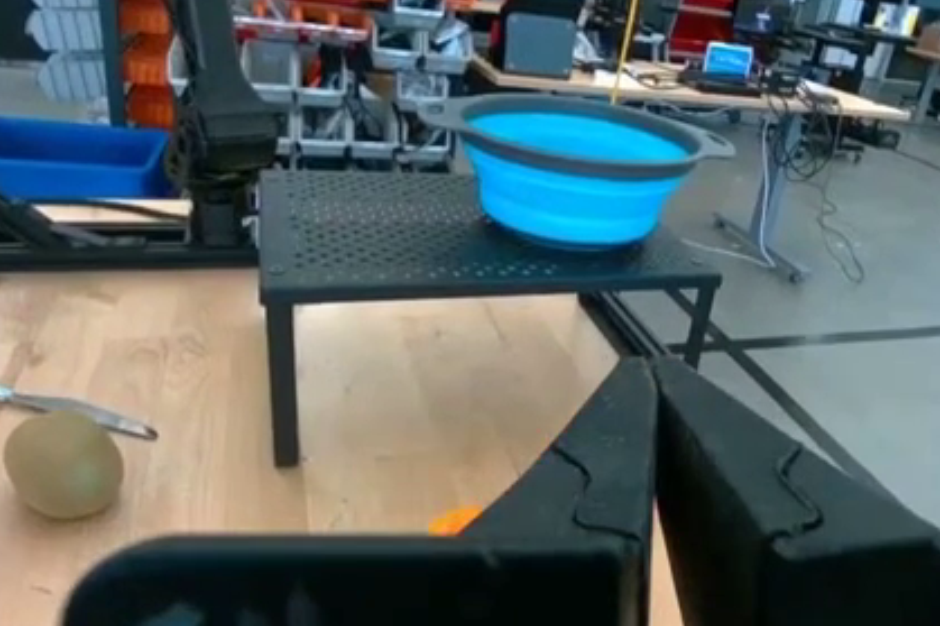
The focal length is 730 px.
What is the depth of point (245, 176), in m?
0.710
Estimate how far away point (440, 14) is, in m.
2.181
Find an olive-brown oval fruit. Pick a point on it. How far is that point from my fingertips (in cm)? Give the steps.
Where the fingertips would meet: at (644, 386), depth ≈ 10.9 cm
Olive-brown oval fruit: at (61, 452), depth ≈ 40.3 cm
Forward = object depth - fingertip depth = 40.3 - 10.9 = 29.4 cm
Right of the fingertips ≈ -29.8 cm
Down from the fingertips ≈ 8.8 cm
Total distance = √(forward² + right² + down²) = √(29.4² + (-29.8)² + 8.8²) = 42.8 cm
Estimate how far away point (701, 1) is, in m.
5.023
